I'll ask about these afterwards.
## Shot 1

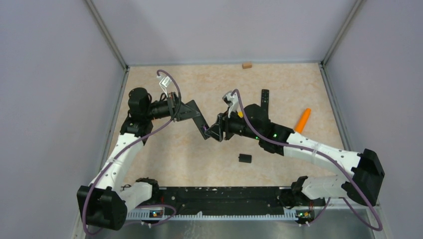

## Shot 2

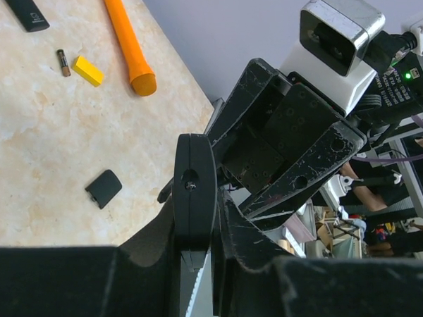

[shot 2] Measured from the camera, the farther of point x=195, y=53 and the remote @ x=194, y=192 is point x=195, y=53.
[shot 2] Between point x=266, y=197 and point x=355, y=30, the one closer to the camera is point x=355, y=30.
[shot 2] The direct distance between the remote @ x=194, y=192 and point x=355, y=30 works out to 14.0 cm.
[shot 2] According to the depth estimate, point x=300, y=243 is 104.1 cm from the camera.
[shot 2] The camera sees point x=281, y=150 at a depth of 23.2 cm.
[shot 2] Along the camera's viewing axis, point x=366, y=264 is 3.5 cm out.
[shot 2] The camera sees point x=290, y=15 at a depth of 72.3 cm.
